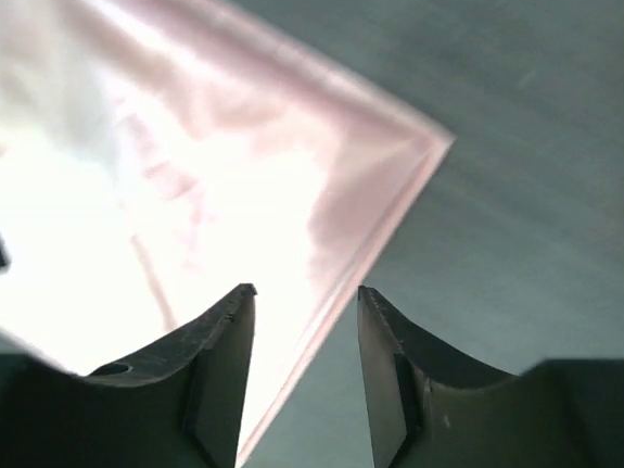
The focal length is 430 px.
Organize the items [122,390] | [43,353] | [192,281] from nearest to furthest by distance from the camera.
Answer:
[122,390], [192,281], [43,353]

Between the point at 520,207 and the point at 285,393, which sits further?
the point at 285,393

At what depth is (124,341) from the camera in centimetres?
26.9

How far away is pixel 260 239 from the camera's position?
23.1 centimetres

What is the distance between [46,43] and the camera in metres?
0.237

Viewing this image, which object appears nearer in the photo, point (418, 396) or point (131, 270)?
point (418, 396)

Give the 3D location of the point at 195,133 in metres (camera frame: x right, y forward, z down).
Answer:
(-0.062, 0.227, -0.054)

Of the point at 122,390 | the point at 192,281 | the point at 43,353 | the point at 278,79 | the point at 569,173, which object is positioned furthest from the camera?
the point at 43,353

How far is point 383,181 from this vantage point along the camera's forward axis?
0.209 metres

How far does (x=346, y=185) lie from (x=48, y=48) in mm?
184

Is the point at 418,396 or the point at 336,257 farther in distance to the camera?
the point at 336,257

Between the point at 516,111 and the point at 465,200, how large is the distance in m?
0.045

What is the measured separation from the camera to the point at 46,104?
245 millimetres

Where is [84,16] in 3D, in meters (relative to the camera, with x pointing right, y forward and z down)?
(-0.123, 0.229, -0.117)

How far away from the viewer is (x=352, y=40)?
0.654ft

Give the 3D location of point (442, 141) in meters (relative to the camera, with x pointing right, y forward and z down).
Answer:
(0.061, 0.199, -0.043)

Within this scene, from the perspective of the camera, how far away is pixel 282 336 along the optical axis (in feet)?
0.789

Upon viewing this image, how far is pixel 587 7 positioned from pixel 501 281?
0.401 ft

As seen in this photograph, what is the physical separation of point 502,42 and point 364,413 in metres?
0.200

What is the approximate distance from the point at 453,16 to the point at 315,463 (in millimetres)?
251

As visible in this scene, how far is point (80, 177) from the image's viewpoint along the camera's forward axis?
25.1 centimetres

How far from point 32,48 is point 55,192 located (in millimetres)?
82

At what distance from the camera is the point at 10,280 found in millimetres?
281
